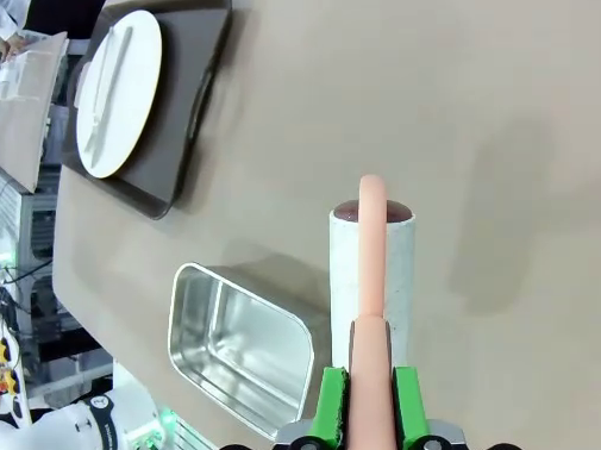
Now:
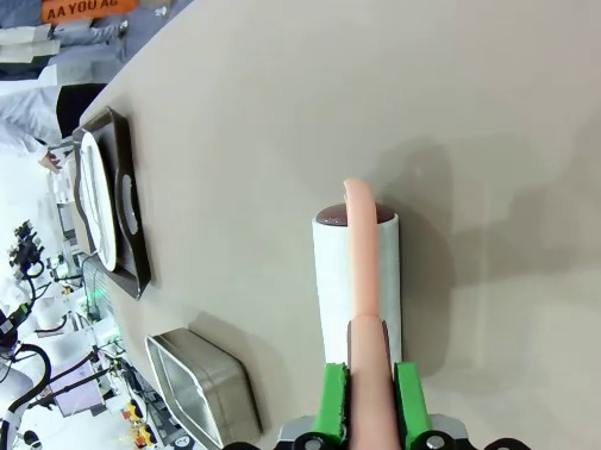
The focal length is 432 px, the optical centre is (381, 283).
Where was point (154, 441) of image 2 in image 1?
[17, 390]
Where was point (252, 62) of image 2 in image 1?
[527, 42]
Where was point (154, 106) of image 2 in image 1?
[308, 14]
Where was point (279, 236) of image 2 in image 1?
[495, 202]
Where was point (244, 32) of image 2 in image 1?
[524, 12]
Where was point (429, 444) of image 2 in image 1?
on the gripper
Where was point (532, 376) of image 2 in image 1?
out of view
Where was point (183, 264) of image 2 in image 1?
[275, 194]
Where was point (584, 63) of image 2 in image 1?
out of view
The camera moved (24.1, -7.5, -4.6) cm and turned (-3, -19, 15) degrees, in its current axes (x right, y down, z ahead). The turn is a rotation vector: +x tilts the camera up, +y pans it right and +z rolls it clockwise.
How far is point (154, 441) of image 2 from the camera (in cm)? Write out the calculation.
Match in image 1: (17, 390)
Lens distortion: too large to triangulate
Estimated depth ≈ 185.6 cm
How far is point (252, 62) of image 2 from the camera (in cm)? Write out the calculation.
Match in image 1: (527, 42)
Lens distortion: too large to triangulate
Estimated depth ≈ 28.0 cm
